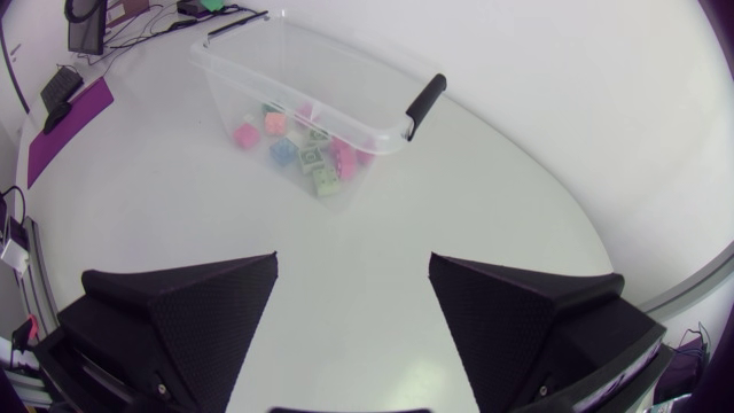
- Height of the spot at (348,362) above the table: 0.0 centimeters.
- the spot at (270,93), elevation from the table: 17.0 centimeters.
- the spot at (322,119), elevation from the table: 17.2 centimeters.
